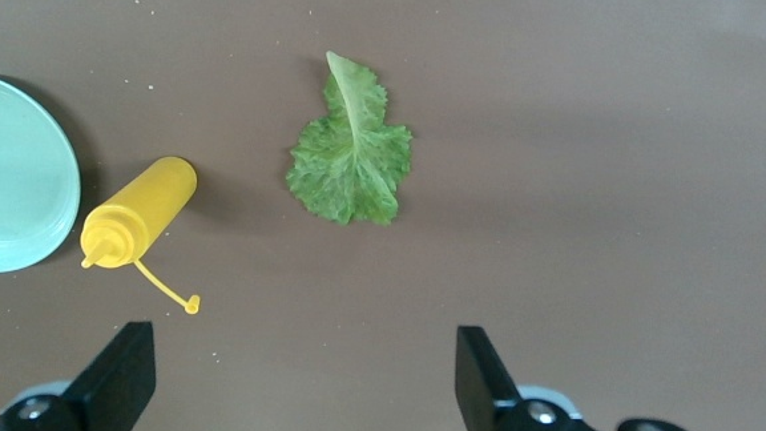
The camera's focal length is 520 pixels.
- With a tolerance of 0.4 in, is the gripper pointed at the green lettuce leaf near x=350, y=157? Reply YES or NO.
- NO.
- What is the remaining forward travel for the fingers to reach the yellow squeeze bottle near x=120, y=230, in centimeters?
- 19.5 cm.
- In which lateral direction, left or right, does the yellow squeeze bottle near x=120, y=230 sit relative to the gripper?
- Easy: left.
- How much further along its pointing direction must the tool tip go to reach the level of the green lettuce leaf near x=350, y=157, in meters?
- 0.317 m in the pointing direction.
